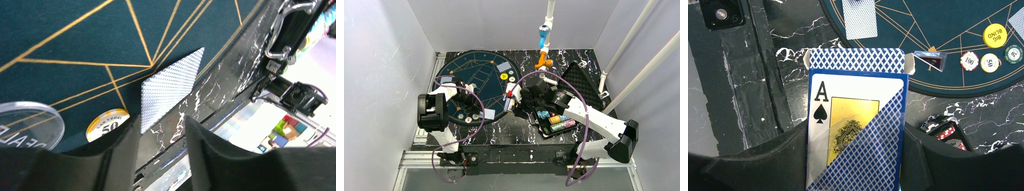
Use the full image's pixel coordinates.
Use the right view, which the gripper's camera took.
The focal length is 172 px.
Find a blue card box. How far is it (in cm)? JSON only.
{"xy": [856, 131], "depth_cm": 11.0}
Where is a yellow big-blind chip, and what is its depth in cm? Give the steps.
Position in the image: (994, 35)
Edge pixels: (982, 35), (1007, 35)
Size in the image = 1007 − 982 = 25 px
Real size ≈ 5.4 cm
Depth = focal length × real size / size in the image = 172 × 5.4 / 25 = 37.2 cm
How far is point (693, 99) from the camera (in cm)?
32.6
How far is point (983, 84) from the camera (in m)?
0.364
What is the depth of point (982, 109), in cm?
36.8
